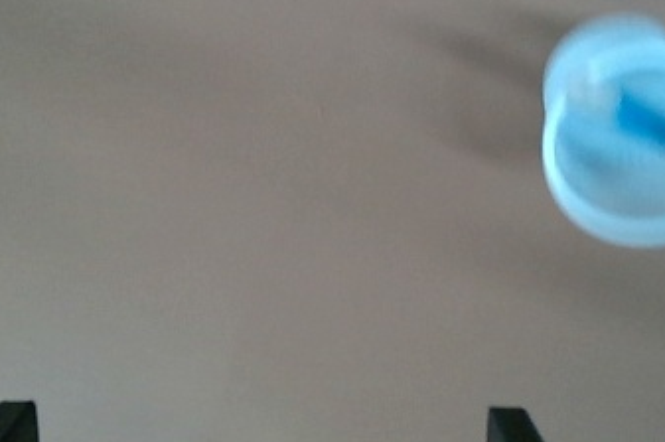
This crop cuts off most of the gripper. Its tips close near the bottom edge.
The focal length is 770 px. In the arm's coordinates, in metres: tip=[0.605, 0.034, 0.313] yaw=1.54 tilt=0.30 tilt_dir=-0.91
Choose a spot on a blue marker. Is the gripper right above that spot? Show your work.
Blue marker: at (646, 115)
Where the gripper would land: (419, 90)
Offset right in the image ≈ 0.127 m
Offset up in the image ≈ -0.005 m
Image right, in the arm's axes = (cos(yaw), sin(yaw)) = (cos(1.54), sin(1.54)) = (0.031, 1.000)
Image up, in the arm's axes = (-sin(yaw), cos(yaw)) = (-1.000, 0.031)
Move = offset right × image right + offset up × image up = 0.127 × (0.031, 1.000) + (-0.005) × (-1.000, 0.031) = (0.009, 0.127) m
New position = tip + move = (0.605, 0.034) + (0.009, 0.127) = (0.614, 0.161) m
Distance to move = √(0.009² + 0.127²) = 0.127 m
Lined up (within 0.02 m)? 0.127 ≥ 0.02, so no
